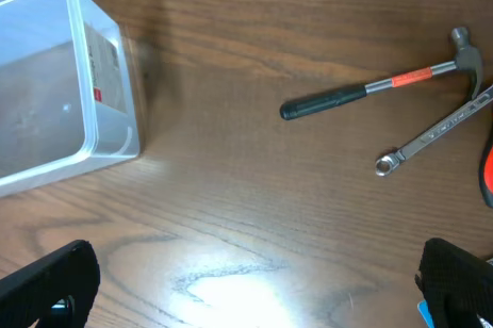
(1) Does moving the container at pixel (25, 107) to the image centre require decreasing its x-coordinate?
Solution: no
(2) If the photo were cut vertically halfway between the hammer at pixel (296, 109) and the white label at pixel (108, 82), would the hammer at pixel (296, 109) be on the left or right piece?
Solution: right
